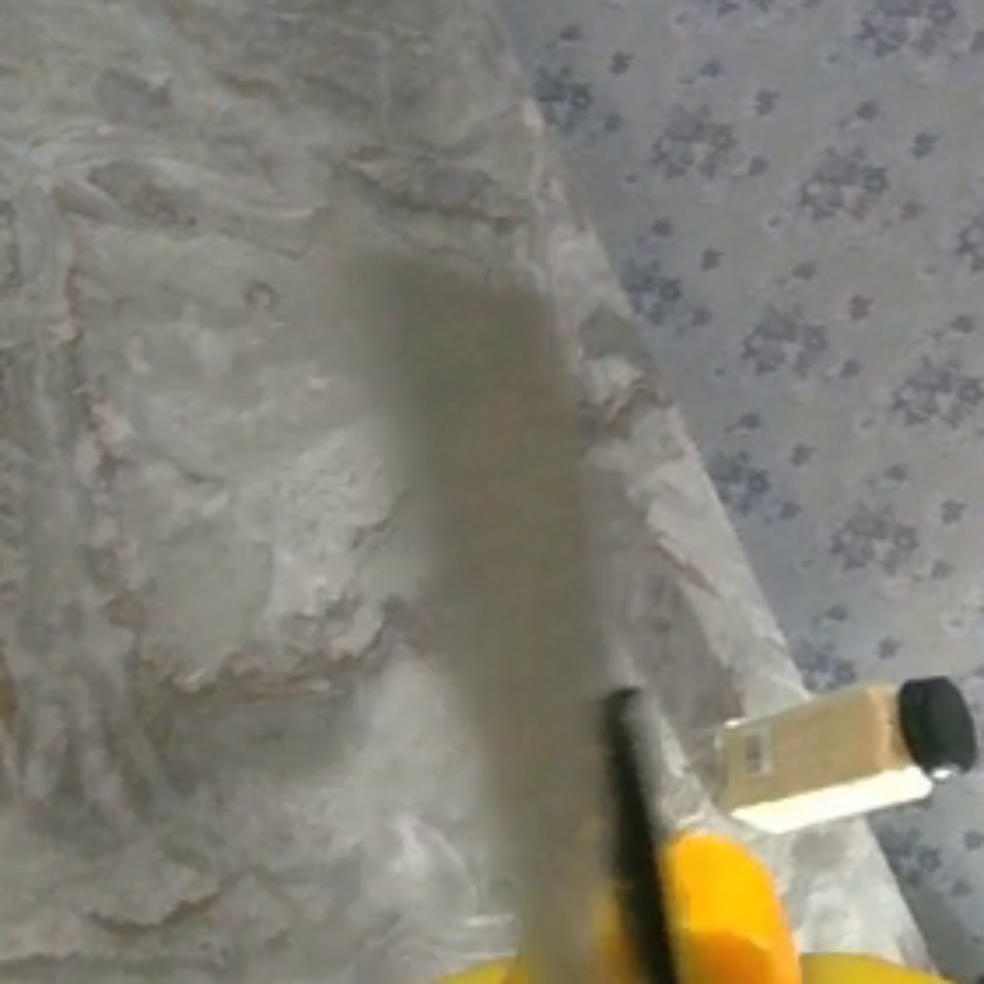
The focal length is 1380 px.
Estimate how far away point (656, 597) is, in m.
0.614
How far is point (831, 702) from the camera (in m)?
0.578
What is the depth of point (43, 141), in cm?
43.1
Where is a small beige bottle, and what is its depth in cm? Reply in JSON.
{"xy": [842, 751], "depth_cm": 56.8}
